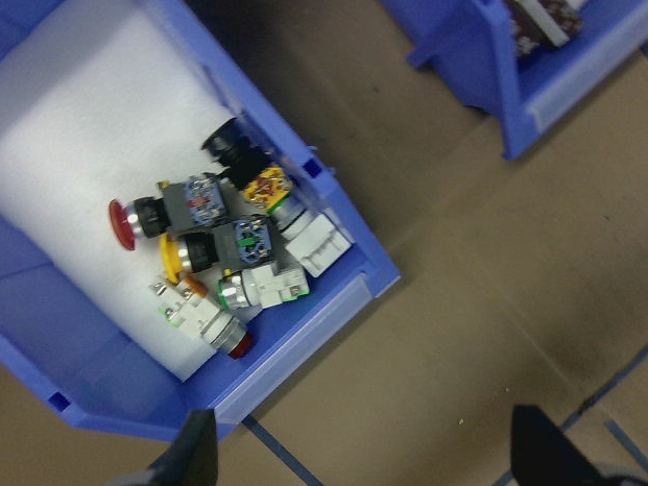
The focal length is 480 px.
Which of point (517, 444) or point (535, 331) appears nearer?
point (517, 444)

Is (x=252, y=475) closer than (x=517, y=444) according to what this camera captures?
No

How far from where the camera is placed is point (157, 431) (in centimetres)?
31.3

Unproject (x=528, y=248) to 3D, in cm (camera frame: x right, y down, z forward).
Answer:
(18.1, 0.5, 42.6)

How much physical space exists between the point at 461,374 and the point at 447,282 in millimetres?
87

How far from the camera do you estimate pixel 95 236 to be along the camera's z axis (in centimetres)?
36.7

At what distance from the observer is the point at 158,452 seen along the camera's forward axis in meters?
0.414

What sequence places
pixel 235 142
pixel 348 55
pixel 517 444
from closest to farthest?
pixel 517 444
pixel 235 142
pixel 348 55

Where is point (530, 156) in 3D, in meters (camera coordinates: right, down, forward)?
(0.179, -0.075, 0.417)

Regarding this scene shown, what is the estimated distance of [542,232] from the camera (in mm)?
426

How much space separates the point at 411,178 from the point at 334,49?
123 millimetres

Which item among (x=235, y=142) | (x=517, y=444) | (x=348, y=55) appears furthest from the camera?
(x=348, y=55)

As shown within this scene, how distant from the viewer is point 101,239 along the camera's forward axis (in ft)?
1.208

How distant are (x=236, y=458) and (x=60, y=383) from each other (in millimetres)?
200

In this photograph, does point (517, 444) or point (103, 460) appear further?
point (103, 460)

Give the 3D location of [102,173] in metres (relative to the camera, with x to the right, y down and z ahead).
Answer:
(-0.166, -0.052, 0.363)

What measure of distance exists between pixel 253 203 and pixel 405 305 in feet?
0.531

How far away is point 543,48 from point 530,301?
0.701 ft

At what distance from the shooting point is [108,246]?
1.211ft

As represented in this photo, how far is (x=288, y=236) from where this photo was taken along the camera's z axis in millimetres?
353

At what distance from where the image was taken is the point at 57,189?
361 millimetres

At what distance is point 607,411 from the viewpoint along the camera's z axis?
453mm

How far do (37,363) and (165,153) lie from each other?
0.170 meters
